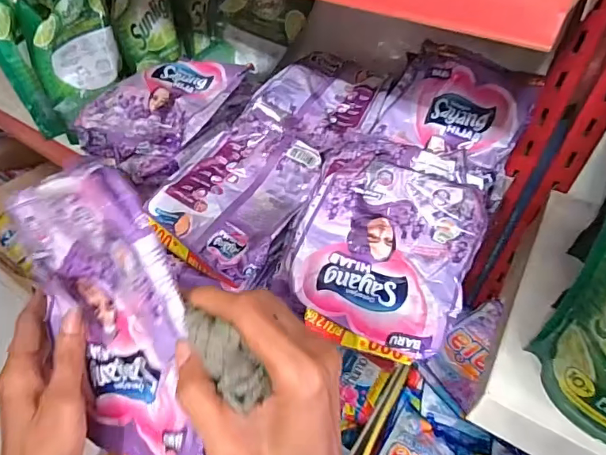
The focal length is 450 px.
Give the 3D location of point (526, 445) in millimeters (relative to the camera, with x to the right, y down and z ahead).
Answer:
(179, 175, 377)

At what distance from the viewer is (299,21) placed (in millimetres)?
612

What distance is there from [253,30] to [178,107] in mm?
164

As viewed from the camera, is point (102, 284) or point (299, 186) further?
point (299, 186)

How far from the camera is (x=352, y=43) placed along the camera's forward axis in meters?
0.683

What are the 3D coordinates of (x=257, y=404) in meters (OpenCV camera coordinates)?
(-0.021, 0.080, 0.202)

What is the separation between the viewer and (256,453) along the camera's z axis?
0.197 metres

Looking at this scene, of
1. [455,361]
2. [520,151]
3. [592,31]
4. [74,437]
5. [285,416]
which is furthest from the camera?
[455,361]

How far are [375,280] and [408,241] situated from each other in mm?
49

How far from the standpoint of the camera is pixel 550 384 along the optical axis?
37.3cm

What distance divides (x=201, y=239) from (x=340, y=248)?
0.432ft

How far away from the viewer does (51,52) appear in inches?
20.65

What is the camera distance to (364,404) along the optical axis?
0.613 metres

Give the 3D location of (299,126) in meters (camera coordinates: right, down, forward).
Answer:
(-0.004, -0.118, 0.526)

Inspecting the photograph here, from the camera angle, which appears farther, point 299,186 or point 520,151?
point 520,151

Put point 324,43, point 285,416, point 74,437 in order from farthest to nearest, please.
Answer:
point 324,43, point 74,437, point 285,416

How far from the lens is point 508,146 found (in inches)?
18.92

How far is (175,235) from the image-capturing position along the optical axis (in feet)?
1.399

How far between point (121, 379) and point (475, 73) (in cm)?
44.3

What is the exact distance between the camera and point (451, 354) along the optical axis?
63.8 cm

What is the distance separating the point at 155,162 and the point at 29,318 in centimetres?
24.2

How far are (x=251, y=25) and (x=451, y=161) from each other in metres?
0.335

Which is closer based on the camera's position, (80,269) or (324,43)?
(80,269)
